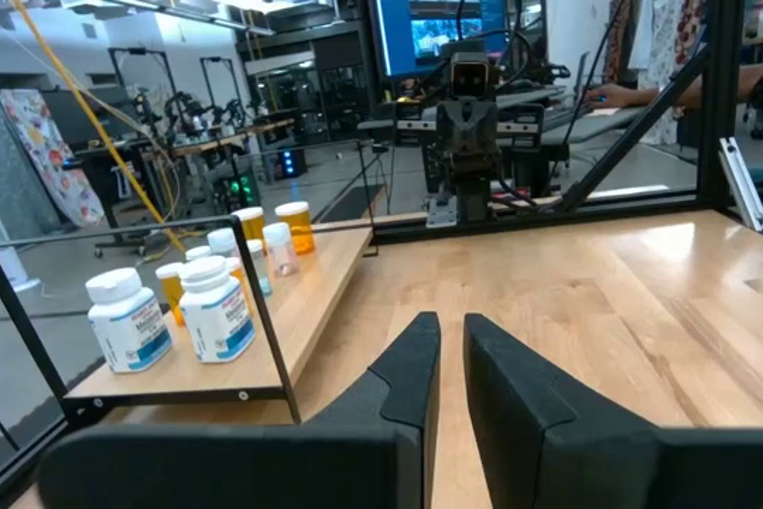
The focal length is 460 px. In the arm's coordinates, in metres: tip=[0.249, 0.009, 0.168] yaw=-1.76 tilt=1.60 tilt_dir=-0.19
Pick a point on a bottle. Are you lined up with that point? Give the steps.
Bottle: pixel (130, 331)
Going straight down, the gripper lands: below the image
Offset right in the image: about -0.260 m
Offset up in the image: about 0.245 m
Image right, in the arm's axes = (cos(yaw), sin(yaw)) = (cos(-1.76), sin(-1.76)) = (-0.188, -0.982)
Image up, in the arm's axes = (-sin(yaw), cos(yaw)) = (0.982, -0.188)
Move = offset right * image right + offset up * image up = -0.260 * (-0.188, -0.982) + 0.245 * (0.982, -0.188) = (0.289, 0.209) m
New position = tip + move = (0.249, 0.009) + (0.289, 0.209) = (0.538, 0.218) m
Distance to move = sqrt(0.289^2 + 0.209^2) = 0.357 m
Lined up (within 0.02 m)? 0.357 >= 0.02, so no
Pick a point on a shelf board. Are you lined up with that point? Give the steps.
Shelf board: pixel (307, 294)
Going straight down, the gripper lands: below the image
Offset right in the image: about -0.141 m
Offset up in the image: about 0.369 m
Image right, in the arm's axes = (cos(yaw), sin(yaw)) = (cos(-1.76), sin(-1.76)) = (-0.188, -0.982)
Image up, in the arm's axes = (-sin(yaw), cos(yaw)) = (0.982, -0.188)
Move = offset right * image right + offset up * image up = -0.141 * (-0.188, -0.982) + 0.369 * (0.982, -0.188) = (0.389, 0.069) m
New position = tip + move = (0.249, 0.009) + (0.389, 0.069) = (0.638, 0.078) m
Distance to move = sqrt(0.389^2 + 0.069^2) = 0.395 m
Lined up (within 0.02 m)? 0.395 >= 0.02, so no
